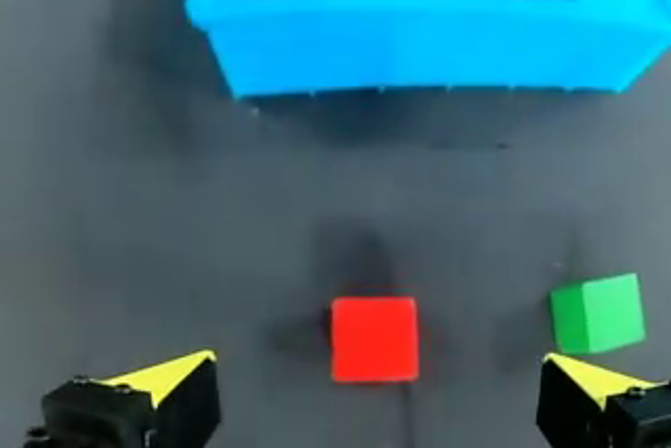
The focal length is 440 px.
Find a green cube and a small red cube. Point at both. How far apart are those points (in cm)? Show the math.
Green cube: pixel (596, 314), depth ≈ 16.3 cm
Small red cube: pixel (371, 329), depth ≈ 15.4 cm
Gap across the image ≈ 9.2 cm
Depth gap = 16.3 - 15.4 = 0.9 cm
Total distance = sqrt(gap across the image^2 + depth gap^2) = sqrt(9.2^2 + 0.9^2) = 9.2 cm
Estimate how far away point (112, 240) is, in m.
0.180
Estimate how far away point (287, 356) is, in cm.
17.5
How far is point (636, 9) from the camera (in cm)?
19.6
